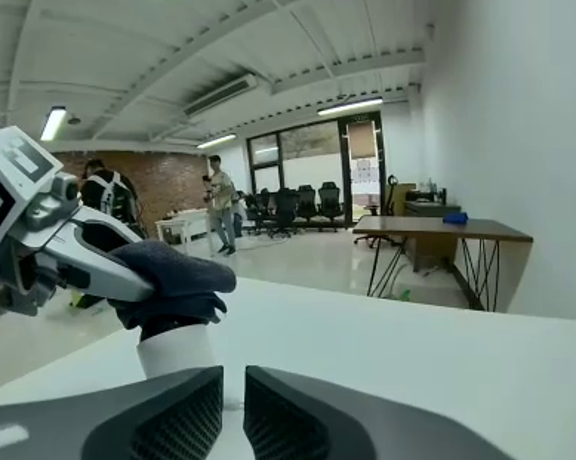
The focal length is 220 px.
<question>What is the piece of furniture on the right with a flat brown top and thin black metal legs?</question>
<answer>It is a table.</answer>
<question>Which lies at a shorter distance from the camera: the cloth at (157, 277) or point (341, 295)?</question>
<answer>The cloth at (157, 277)</answer>
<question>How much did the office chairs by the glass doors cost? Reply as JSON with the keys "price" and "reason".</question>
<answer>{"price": null, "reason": "I can't tell what the chairs cost from a photo."}</answer>
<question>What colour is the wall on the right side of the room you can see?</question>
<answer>White</answer>
